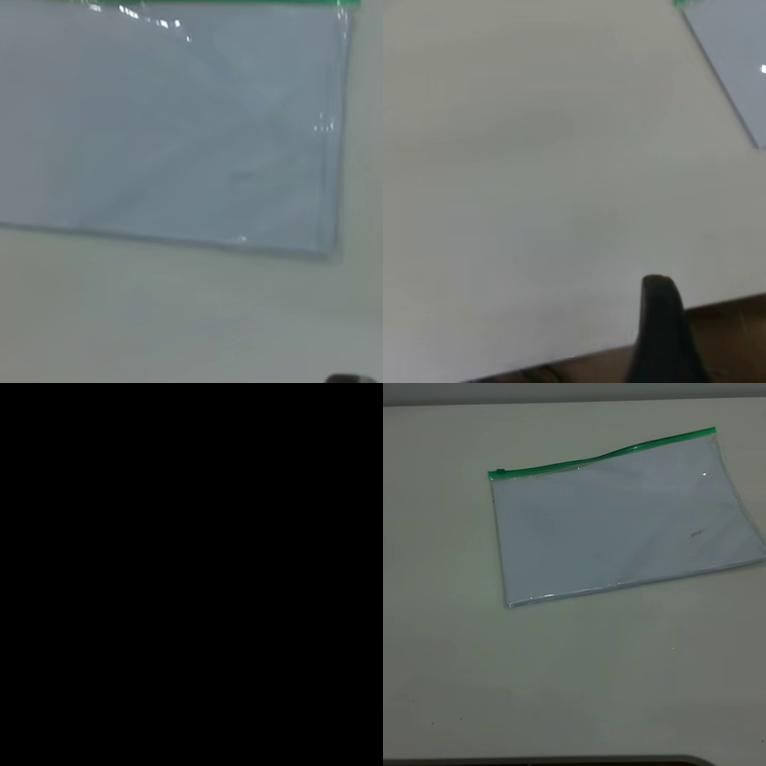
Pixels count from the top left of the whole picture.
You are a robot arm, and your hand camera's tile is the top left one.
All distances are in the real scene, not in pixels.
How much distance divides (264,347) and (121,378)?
0.097 meters

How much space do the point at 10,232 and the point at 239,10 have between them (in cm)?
27.0

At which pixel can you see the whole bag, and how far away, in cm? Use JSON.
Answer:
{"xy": [141, 112], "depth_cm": 66.2}

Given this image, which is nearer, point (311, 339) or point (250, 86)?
point (311, 339)

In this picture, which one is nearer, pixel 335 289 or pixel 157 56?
pixel 335 289

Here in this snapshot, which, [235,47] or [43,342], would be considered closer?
[43,342]

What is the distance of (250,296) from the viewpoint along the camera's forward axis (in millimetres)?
581

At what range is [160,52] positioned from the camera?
0.693m

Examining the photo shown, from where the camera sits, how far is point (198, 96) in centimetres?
66.9

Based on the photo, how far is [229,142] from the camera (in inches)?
25.45

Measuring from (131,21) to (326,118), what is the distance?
0.611 ft

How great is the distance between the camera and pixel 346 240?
60.0cm

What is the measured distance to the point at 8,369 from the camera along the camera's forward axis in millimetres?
559

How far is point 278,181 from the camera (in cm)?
62.7

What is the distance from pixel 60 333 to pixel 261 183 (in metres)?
0.182

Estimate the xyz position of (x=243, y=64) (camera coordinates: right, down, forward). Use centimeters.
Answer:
(4.2, -10.3, 68.4)

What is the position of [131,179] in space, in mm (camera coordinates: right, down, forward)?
(-45, -9, 631)

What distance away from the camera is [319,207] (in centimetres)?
61.5
